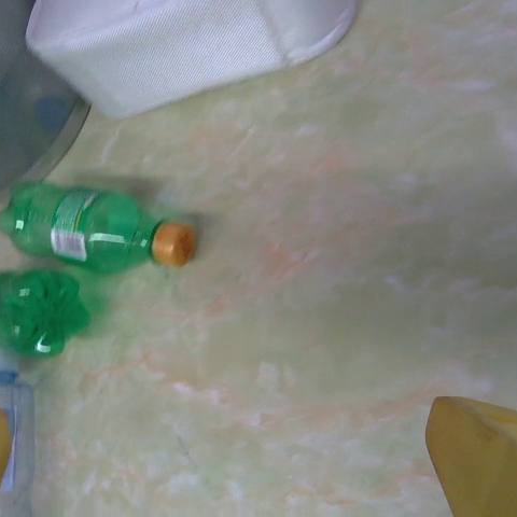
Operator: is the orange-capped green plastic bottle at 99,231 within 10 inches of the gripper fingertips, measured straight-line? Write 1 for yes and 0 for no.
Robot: 1
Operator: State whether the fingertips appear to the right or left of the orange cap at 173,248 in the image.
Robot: right
